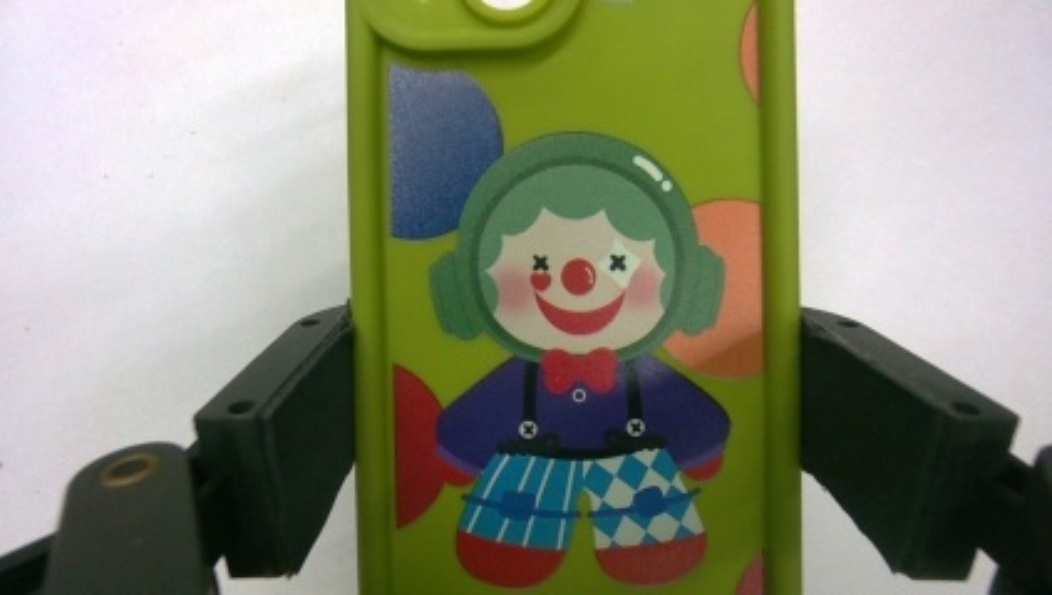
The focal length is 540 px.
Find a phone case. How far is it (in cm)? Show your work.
Location: (574, 140)
Endpoints: (353, 299), (795, 295)
Span in pixels = √((795 - 353)² + (299 - 295)²) = 442 px
Real span ≈ 6.8 cm
Distance from the camera = focal length · real span / span in pixels = 540 · 6.8 / 442 = 8.3 cm
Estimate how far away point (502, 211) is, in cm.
8.2
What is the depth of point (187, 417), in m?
0.147
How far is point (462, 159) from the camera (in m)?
0.082
